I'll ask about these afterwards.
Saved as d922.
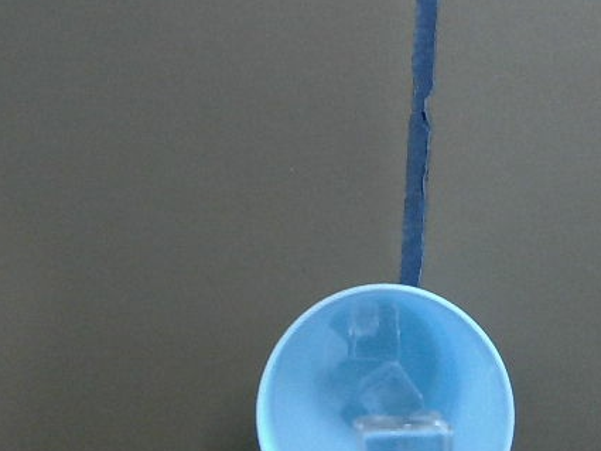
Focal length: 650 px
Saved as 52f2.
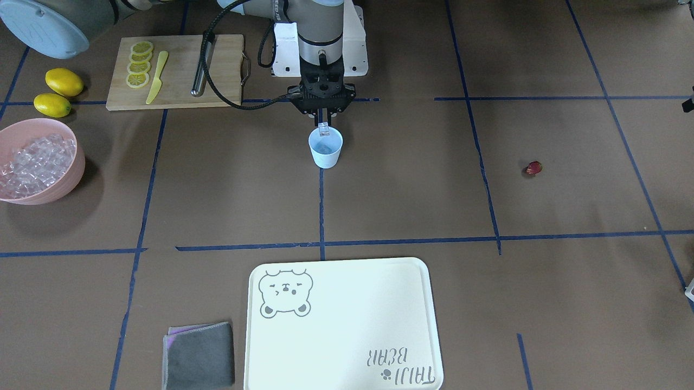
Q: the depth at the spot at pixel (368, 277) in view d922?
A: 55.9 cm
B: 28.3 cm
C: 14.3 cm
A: B: 28.3 cm
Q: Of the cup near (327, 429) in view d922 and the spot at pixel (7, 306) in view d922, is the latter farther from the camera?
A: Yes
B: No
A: A: Yes
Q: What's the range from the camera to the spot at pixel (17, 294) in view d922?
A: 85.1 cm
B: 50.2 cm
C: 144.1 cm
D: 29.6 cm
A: D: 29.6 cm
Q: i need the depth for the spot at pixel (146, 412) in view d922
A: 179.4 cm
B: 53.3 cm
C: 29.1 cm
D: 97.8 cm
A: C: 29.1 cm
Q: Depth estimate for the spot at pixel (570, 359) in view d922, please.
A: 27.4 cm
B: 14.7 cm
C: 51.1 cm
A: A: 27.4 cm
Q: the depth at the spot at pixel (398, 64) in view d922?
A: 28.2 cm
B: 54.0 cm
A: A: 28.2 cm
